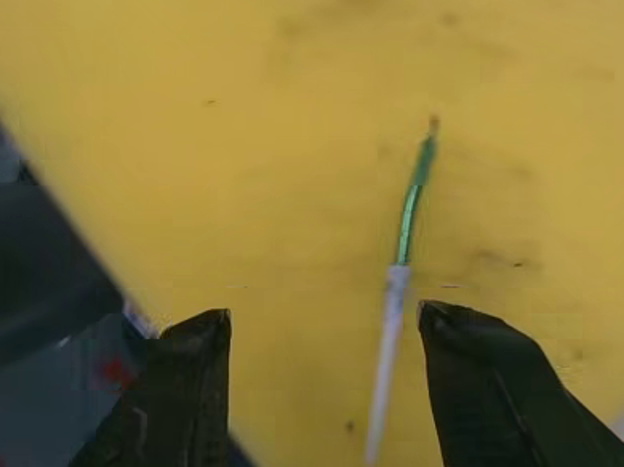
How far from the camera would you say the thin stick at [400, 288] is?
145 mm.
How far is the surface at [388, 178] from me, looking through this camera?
150 mm.
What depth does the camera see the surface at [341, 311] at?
144 mm.
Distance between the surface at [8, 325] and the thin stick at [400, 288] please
232 mm.
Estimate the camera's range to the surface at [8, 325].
298 mm.
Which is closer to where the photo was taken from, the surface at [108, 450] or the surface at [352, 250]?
The surface at [108, 450].
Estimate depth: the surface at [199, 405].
71 mm.
